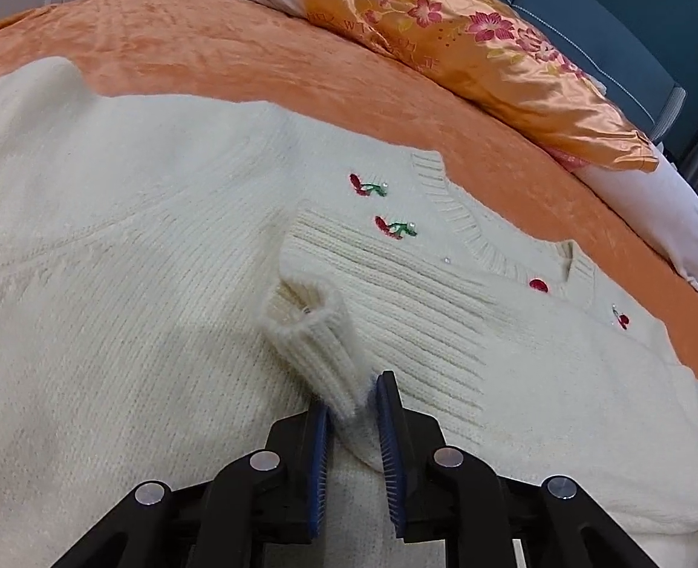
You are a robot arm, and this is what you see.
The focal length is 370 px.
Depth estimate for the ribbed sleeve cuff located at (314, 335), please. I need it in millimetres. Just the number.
101
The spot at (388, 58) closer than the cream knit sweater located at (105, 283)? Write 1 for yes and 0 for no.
0
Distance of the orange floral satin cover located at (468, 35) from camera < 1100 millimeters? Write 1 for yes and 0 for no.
1
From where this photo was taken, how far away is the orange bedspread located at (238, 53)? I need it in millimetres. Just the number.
311
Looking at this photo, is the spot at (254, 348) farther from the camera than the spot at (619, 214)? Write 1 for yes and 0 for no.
0
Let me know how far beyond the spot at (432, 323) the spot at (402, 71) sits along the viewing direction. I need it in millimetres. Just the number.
392
